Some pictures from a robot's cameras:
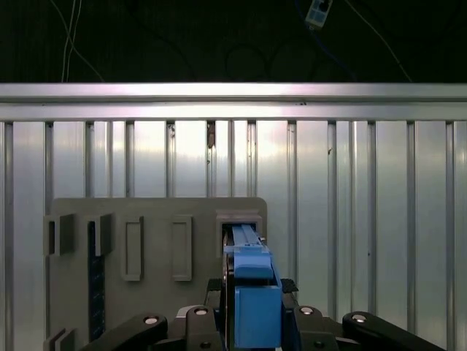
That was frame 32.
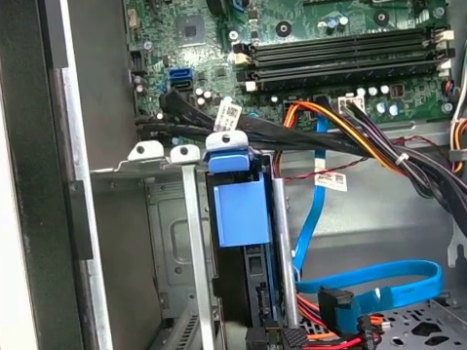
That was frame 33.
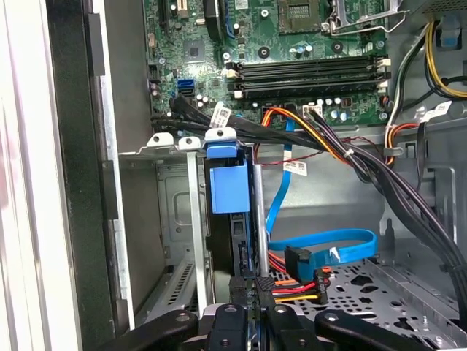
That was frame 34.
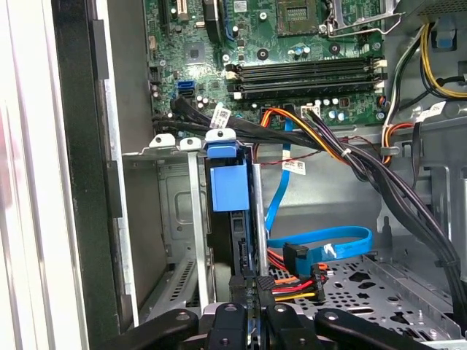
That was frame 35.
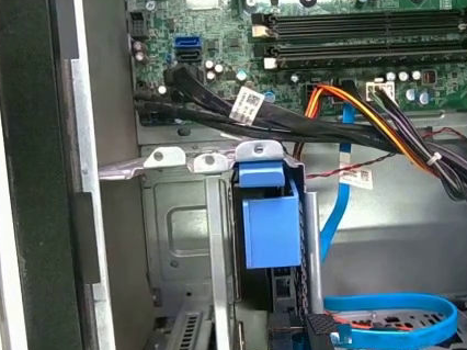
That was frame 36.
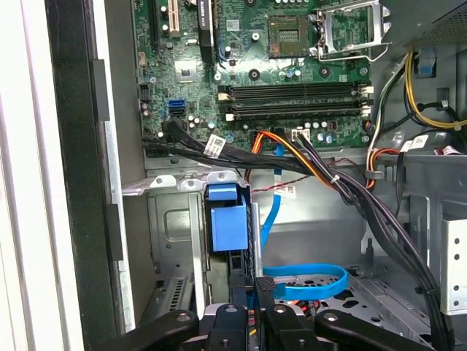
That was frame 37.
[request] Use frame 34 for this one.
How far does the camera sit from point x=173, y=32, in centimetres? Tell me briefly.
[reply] Point x=173, y=32 is at a depth of 29.7 centimetres.
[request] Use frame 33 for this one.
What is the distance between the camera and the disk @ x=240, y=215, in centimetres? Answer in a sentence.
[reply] Relative to the camera, the disk @ x=240, y=215 sits at a depth of 16.2 centimetres.
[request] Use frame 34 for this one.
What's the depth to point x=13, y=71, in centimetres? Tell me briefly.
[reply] Point x=13, y=71 sits 32.3 centimetres from the camera.
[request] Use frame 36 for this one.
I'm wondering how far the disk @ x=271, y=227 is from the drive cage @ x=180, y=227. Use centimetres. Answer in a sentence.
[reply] Measured point to point, the drive cage @ x=180, y=227 and the disk @ x=271, y=227 are 16.6 centimetres apart.
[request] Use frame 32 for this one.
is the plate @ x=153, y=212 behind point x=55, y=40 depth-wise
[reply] no
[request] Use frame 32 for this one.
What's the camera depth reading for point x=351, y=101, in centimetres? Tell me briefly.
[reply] The photo places point x=351, y=101 at a depth of 28.9 centimetres.
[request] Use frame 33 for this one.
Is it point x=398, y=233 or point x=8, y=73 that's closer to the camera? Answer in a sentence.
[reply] Between point x=398, y=233 and point x=8, y=73, the one more in the foreground is point x=8, y=73.
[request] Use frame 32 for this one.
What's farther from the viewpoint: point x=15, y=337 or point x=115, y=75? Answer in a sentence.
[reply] Seen from the camera, of point x=15, y=337 and point x=115, y=75 the further one is point x=115, y=75.
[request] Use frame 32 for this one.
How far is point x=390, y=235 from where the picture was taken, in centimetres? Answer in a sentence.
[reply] Seen from the camera, point x=390, y=235 lies at a depth of 28.8 centimetres.
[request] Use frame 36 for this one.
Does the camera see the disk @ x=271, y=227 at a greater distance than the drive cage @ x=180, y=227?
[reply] no
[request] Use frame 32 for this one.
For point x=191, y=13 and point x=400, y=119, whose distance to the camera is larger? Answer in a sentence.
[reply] Seen from the camera, of point x=191, y=13 and point x=400, y=119 the further one is point x=191, y=13.
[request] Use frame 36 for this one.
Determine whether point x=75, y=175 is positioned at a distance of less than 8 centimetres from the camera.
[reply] no
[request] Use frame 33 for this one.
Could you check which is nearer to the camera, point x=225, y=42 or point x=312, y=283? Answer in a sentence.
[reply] Between point x=225, y=42 and point x=312, y=283, the one closer to the camera is point x=312, y=283.
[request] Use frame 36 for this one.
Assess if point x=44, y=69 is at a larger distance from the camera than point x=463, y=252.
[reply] no
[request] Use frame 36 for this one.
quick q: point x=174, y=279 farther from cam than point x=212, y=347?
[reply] yes
